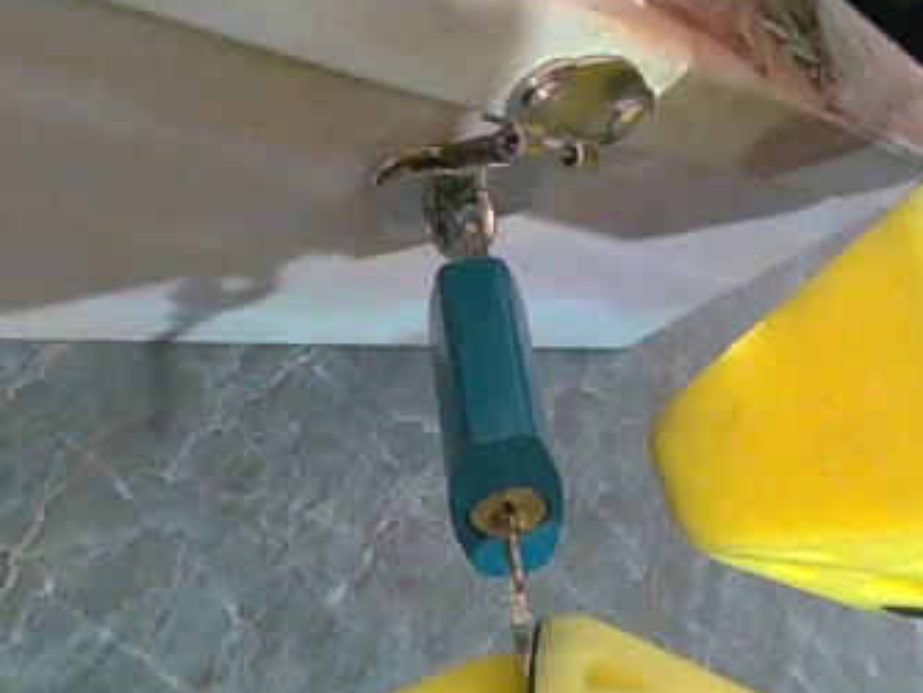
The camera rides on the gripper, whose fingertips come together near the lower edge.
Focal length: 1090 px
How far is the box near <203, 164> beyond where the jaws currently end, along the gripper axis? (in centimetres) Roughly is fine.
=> Estimated 4 centimetres.
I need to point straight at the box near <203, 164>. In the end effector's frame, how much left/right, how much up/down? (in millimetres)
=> The gripper should go 35 millimetres to the left and 33 millimetres up.
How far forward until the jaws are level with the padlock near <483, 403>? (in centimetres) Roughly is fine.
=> Around 2 centimetres to go.
